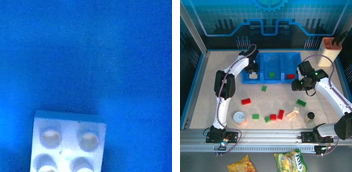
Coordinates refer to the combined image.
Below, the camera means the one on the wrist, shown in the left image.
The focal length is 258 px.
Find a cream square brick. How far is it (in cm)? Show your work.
Position in the image: (68, 150)
Edges: (31, 148), (103, 155)
Apparent size = √((103 − 31)² + (155 − 148)²) = 72 px
True size ≈ 3.1 cm
Distance = focal length × true size / apparent size = 258 × 3.1 / 72 = 11.1 cm
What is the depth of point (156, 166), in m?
0.13
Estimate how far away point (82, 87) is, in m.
0.12
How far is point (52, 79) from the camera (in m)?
0.12
